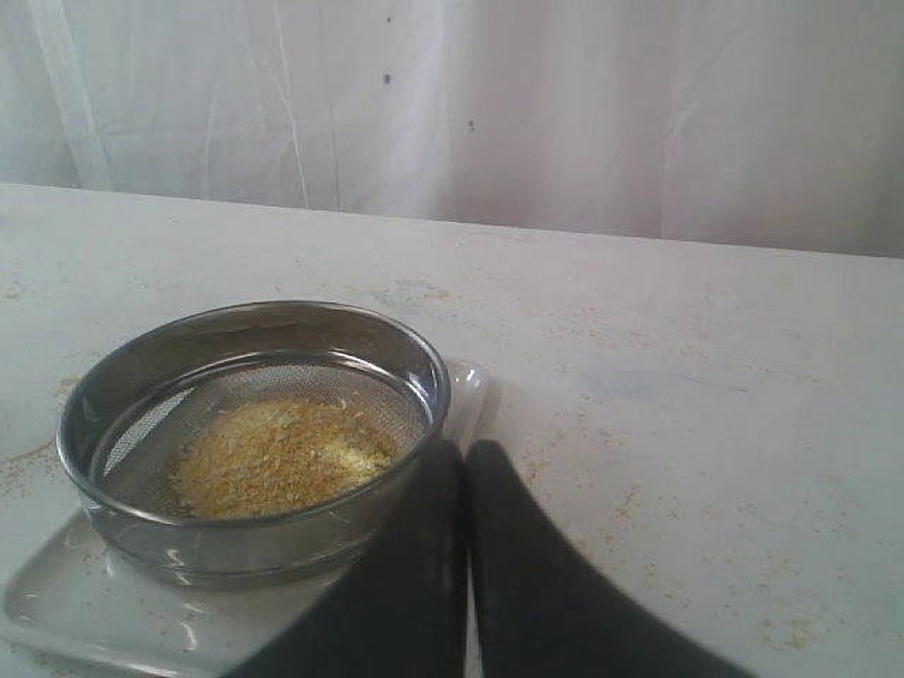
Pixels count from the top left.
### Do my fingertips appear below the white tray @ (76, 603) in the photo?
No.

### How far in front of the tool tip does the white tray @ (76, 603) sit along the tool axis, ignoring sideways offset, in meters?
It's 0.159 meters.

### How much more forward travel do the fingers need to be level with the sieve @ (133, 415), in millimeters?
Roughly 280 millimeters ahead of the tips.

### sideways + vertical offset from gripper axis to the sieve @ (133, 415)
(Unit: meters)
Go 0.192 meters left and 0.136 meters down.

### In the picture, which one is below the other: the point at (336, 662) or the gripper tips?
The point at (336, 662) appears below the gripper tips in the picture.

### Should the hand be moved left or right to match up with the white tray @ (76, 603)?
Left, that's it.

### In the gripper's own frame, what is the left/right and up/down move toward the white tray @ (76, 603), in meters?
Move 0.173 meters left and 0.168 meters down.

